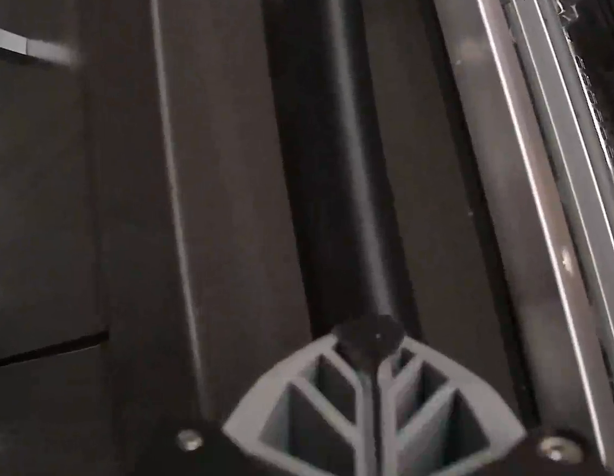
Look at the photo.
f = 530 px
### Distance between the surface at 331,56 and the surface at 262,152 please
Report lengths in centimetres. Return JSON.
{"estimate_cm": 3.7}

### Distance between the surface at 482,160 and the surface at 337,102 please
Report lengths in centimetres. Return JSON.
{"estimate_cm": 5.0}

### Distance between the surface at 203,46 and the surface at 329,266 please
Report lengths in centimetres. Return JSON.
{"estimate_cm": 7.7}

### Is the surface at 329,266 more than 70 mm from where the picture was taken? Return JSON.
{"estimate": true}

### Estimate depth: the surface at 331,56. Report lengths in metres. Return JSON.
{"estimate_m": 0.156}

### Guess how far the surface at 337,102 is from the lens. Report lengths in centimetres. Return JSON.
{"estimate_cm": 15.4}

